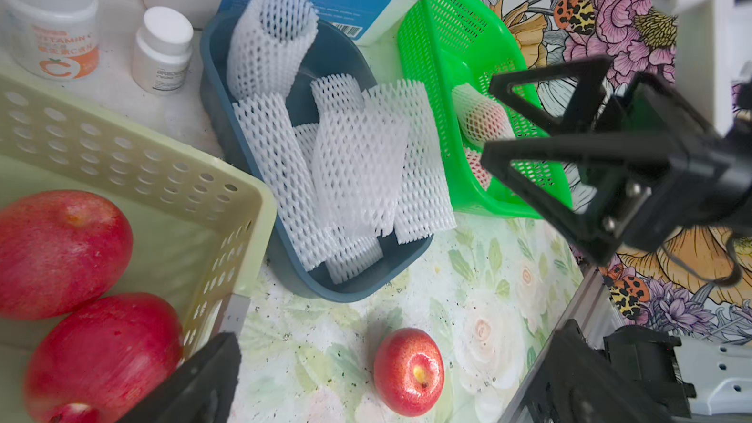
> Tool tip moves 200 mm along its heading. Still short of the dark blue bin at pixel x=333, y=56 afterwards?
A. No
B. Yes
B
> Which way should I jog the tool to line it up with the dark blue bin, left or right?
A. left
B. right
A
> Determine the left-right offset of the beige perforated basket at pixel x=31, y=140 from the fingertips.
A. right 206 mm
B. left 206 mm
B
> The beige perforated basket — how far ahead of the fingertips along the approach axis?
A. 867 mm
B. 213 mm
C. 106 mm
D. 430 mm
C
